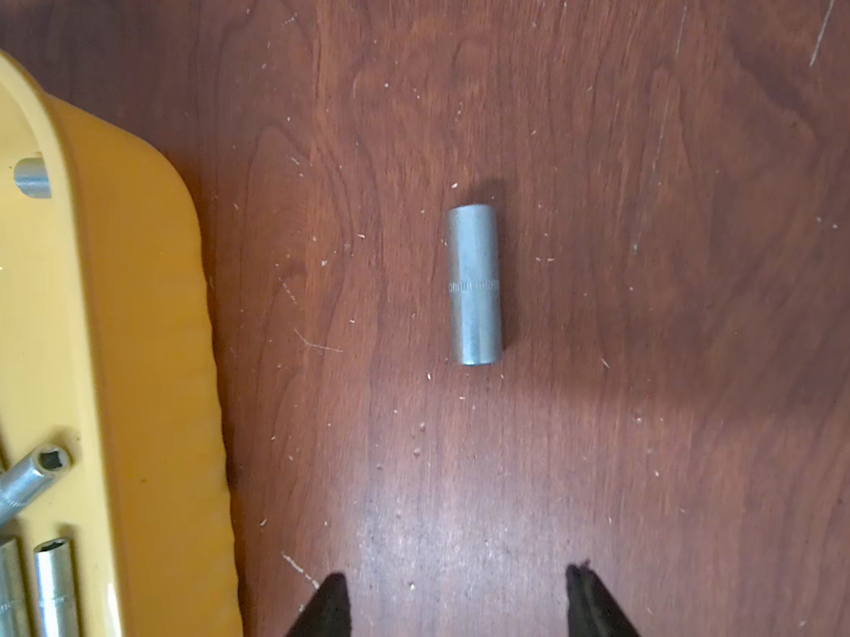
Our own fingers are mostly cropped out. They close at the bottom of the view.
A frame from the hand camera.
Question: What side-to-side motion aligns the claw with the long silver socket near (32, 475) in mm?
Answer: 176 left

Question: how far ahead of the gripper tips is the long silver socket near (32, 475) along its axis
(Unit: mm) Number only.
Answer: 85

Question: What's the forward offset of the long grey steel socket near (476, 286) from the fingertips along the tool axis in mm? Number only.
Answer: 80

